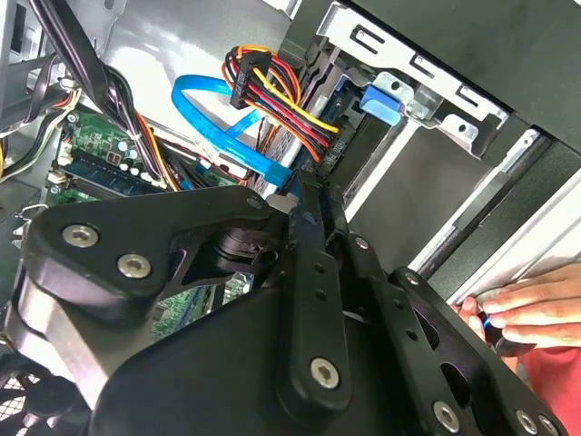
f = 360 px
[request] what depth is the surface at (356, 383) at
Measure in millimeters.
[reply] ~72 mm.
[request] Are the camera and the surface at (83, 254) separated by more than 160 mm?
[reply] No.
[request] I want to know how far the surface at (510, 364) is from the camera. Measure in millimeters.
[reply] ~417 mm.
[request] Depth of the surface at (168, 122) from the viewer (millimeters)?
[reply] ~307 mm.
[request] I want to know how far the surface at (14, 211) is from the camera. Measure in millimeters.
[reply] ~295 mm.
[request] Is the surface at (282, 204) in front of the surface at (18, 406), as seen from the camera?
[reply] Yes.
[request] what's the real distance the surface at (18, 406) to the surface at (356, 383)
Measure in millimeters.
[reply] ~364 mm.
